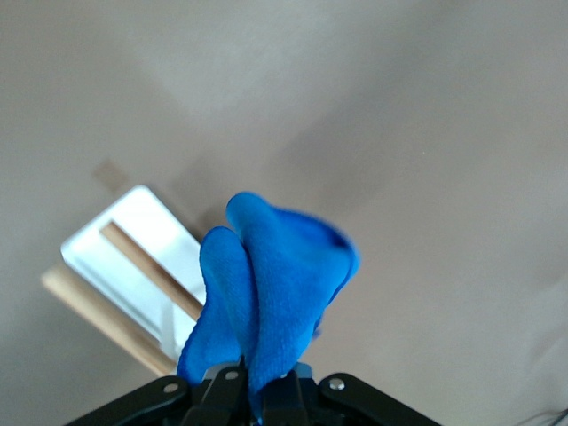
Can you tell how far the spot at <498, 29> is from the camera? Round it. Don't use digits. Forty-eight centimetres
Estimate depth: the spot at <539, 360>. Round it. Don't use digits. Sixty-three centimetres
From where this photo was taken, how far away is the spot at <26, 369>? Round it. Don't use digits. Thirty-six centimetres
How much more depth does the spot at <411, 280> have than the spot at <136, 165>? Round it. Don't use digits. Fourteen centimetres
